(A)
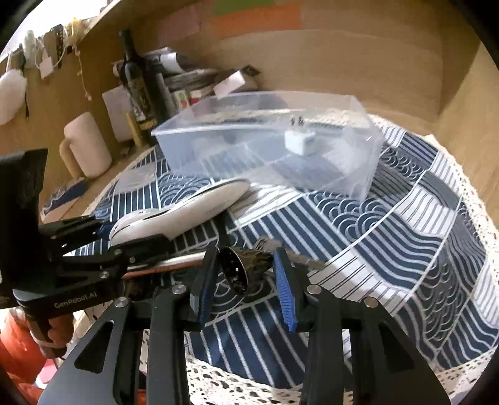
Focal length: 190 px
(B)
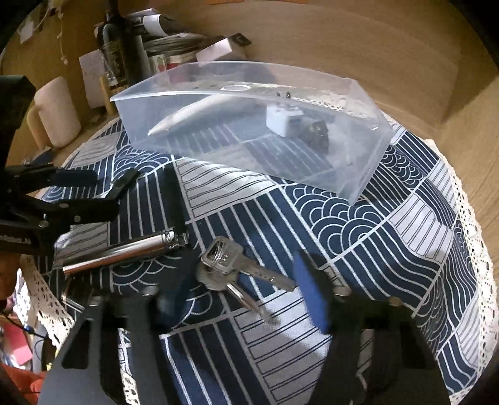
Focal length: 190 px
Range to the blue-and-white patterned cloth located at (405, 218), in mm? Around 136 mm.
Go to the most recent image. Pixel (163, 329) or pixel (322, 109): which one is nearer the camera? pixel (163, 329)
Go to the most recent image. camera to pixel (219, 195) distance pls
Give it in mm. Around 154 mm.
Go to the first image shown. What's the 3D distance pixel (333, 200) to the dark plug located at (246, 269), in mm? My estimate is 125 mm.
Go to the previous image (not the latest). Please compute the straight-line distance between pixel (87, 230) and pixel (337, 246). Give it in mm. Straight line: 232 mm.
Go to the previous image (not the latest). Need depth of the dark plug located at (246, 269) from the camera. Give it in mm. Somewhere near 108 mm.
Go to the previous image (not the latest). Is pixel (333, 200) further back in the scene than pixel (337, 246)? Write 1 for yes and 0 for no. 1
